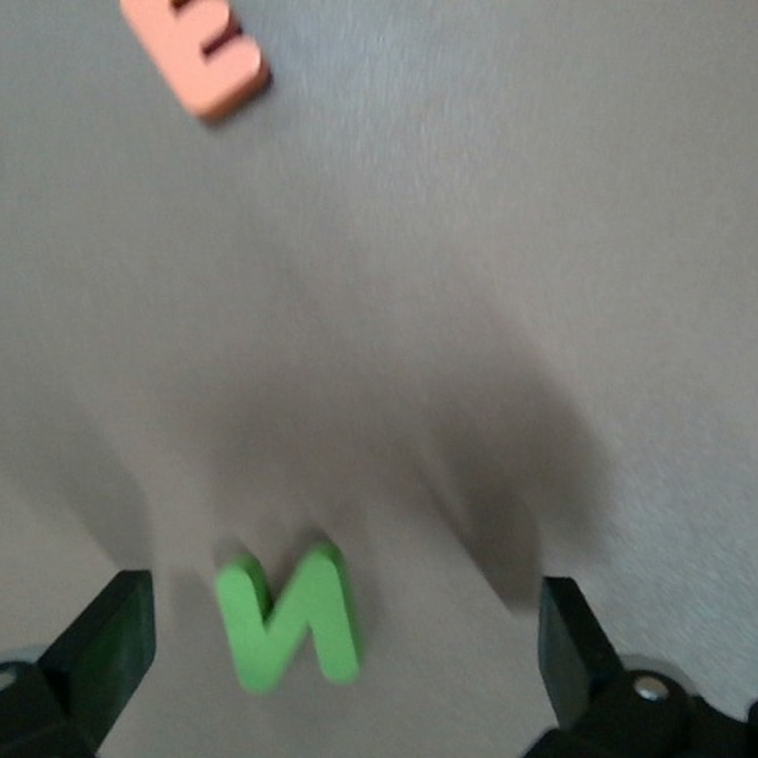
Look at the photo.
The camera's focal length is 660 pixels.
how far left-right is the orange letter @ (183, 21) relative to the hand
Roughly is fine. Left 3 cm
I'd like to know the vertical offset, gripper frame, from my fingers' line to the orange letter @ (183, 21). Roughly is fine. Up 14 cm
